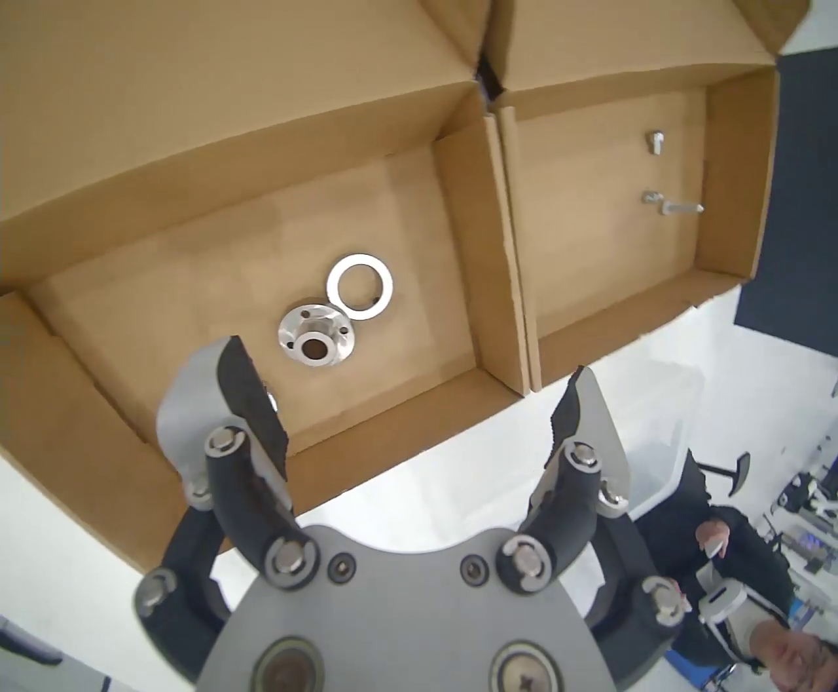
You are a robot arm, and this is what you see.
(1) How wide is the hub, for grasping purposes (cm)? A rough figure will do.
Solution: 6
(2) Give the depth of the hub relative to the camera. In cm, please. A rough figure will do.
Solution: 22
